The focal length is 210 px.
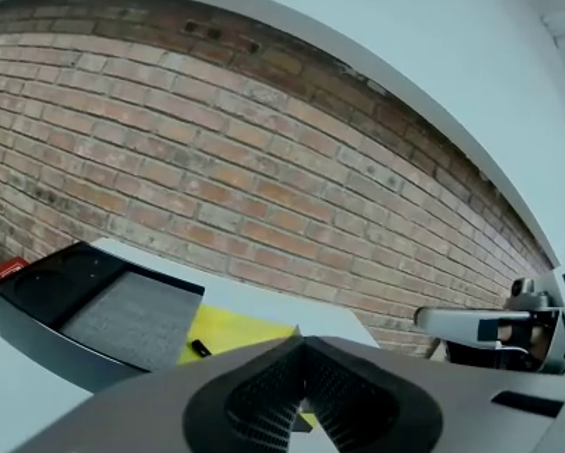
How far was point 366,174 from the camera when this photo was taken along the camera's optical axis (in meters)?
0.592

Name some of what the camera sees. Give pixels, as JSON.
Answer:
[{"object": "box", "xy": [89, 312]}]

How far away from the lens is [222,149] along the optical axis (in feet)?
1.716

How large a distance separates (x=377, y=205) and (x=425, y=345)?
0.772m

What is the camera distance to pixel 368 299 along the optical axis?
0.681m

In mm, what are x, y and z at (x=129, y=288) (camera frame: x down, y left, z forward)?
(94, 241, 289)

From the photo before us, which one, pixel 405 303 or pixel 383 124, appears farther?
pixel 405 303

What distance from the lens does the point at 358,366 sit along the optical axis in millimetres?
64

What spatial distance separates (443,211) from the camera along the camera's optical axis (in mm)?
663

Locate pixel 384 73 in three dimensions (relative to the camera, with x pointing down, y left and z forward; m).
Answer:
(-0.400, -0.256, 0.443)

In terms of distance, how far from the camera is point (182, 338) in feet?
0.804

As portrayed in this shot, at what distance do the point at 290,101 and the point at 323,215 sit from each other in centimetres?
32.6

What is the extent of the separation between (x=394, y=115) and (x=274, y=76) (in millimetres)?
381

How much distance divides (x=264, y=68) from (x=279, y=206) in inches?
14.98

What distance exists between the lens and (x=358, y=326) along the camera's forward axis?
57.7 cm

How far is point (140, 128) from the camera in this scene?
1.570 ft

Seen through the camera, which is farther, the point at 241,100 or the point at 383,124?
the point at 383,124

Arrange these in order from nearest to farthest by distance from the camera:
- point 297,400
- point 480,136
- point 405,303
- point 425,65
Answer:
point 297,400, point 425,65, point 480,136, point 405,303
